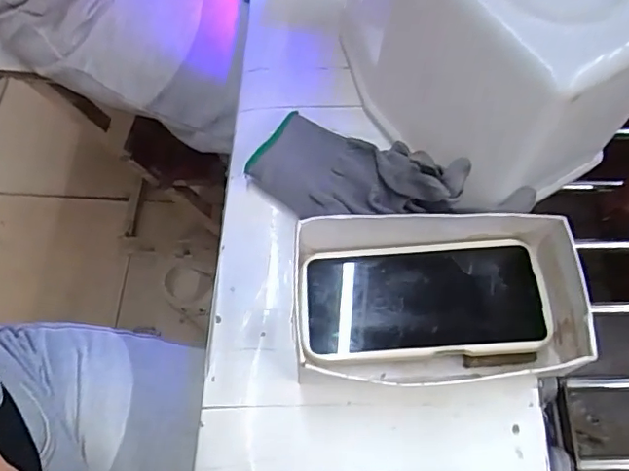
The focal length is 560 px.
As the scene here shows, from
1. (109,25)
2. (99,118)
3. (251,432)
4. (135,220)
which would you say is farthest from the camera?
(135,220)

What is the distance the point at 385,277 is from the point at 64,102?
0.64m

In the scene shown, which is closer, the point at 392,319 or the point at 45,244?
the point at 392,319

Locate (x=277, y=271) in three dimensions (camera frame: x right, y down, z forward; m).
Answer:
(-0.027, 0.027, 0.419)

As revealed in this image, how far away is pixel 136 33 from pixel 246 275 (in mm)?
351

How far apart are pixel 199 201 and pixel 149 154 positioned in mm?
183

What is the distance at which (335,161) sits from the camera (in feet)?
1.46

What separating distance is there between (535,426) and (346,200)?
20.7cm

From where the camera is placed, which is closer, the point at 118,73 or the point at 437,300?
the point at 437,300

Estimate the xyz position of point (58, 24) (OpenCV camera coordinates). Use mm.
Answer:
(-274, -226, 600)

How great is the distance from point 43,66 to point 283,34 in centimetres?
32.2

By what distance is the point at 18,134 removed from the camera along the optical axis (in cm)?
136.8

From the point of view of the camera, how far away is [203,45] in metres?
0.61

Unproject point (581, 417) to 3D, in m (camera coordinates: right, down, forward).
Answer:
(0.271, 0.185, 0.567)

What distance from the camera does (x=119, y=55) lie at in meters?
0.62

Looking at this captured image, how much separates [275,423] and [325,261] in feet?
0.39

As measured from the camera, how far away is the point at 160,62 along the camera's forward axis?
0.62 meters

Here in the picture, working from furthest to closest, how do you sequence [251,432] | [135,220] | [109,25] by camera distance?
[135,220] → [109,25] → [251,432]

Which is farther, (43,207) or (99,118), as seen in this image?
(43,207)

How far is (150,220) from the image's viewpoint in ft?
4.23

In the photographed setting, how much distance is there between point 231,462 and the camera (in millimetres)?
360

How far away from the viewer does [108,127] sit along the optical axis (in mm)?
903

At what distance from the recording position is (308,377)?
38.2 centimetres
